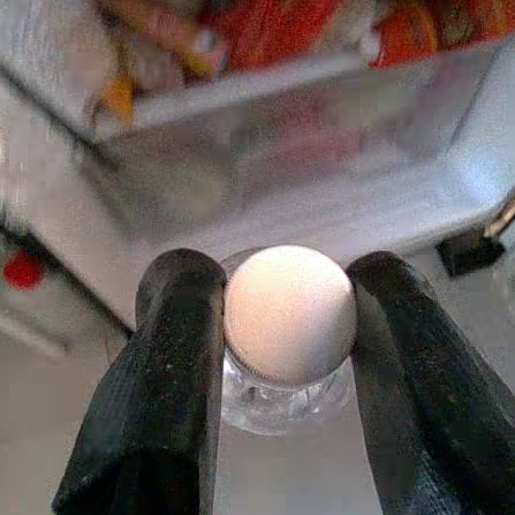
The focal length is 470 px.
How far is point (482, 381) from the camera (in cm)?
6.2
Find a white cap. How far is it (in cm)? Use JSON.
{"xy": [290, 305], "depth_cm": 8.9}
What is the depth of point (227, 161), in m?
0.657
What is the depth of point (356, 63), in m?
0.523
